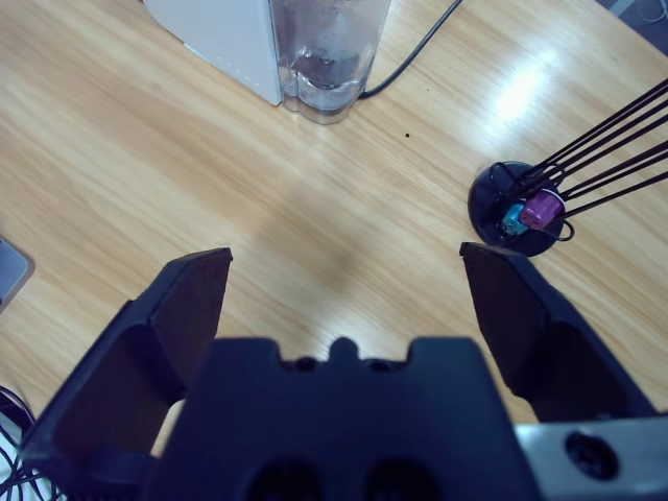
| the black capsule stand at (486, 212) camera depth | 340 millimeters. |
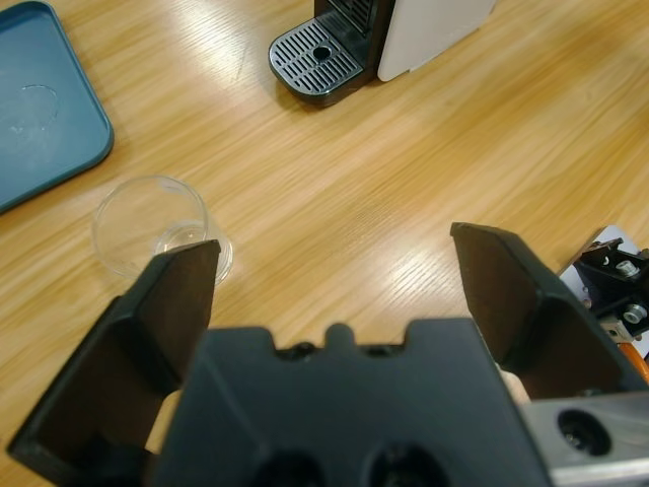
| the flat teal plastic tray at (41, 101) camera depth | 293 millimeters. |
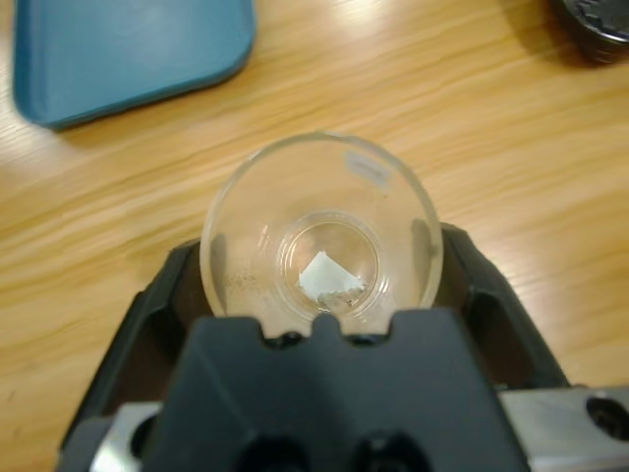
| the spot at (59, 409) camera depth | 173 millimeters. |
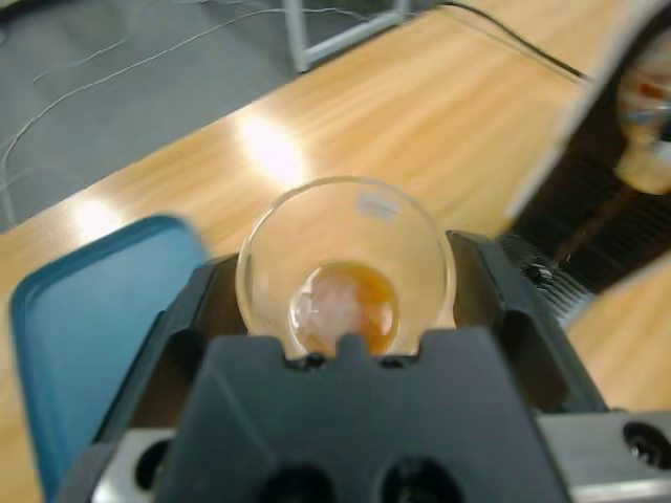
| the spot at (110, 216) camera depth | 312 millimeters. |
